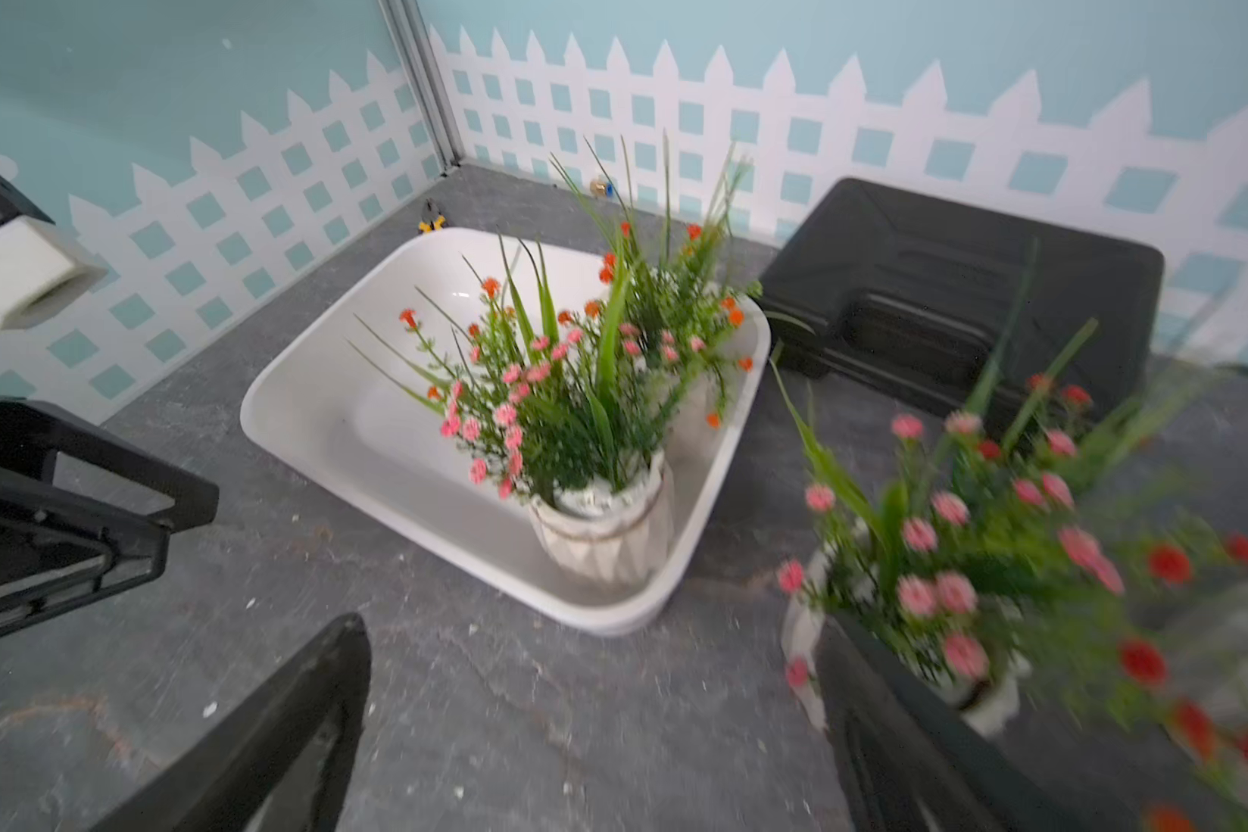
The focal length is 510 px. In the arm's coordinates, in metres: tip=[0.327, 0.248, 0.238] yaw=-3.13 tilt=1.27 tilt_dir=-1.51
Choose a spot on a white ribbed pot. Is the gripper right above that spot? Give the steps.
White ribbed pot: pixel (609, 549)
Spot straight below the gripper: (665, 825)
Error right in the picture ≈ -0.019 m
Error up in the picture ≈ 0.102 m
Picture right, in the arm's axes = (cos(yaw), sin(yaw)) = (cos(-3.13), sin(-3.13)) = (-1.000, -0.012)
Picture up, in the arm's axes = (-sin(yaw), cos(yaw)) = (0.012, -1.000)
Move = error right × picture right + error up × picture up = -0.019 × (-1.000, -0.012) + 0.102 × (0.012, -1.000) = (0.020, -0.102) m
Goal = tip + move = (0.327, 0.248) + (0.020, -0.102) = (0.347, 0.146) m
Distance to move = √(0.020² + (-0.102)²) = 0.104 m
Lined up (within 0.02 m)? 0.104 ≥ 0.02, so no
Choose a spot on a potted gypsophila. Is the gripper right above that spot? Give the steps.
Potted gypsophila: pixel (963, 553)
Spot straight below the gripper: (665, 825)
Error right in the picture ≈ 0.115 m
Error up in the picture ≈ 0.052 m
Picture right, in the arm's axes = (cos(yaw), sin(yaw)) = (cos(-3.13), sin(-3.13)) = (-1.000, -0.012)
Picture up, in the arm's axes = (-sin(yaw), cos(yaw)) = (0.012, -1.000)
Move = error right × picture right + error up × picture up = 0.115 × (-1.000, -0.012) + 0.052 × (0.012, -1.000) = (-0.114, -0.053) m
Goal = tip + move = (0.327, 0.248) + (-0.114, -0.053) = (0.213, 0.195) m
Distance to move = √((-0.114)² + (-0.053)²) = 0.126 m
Lined up (within 0.02 m)? 0.126 ≥ 0.02, so no
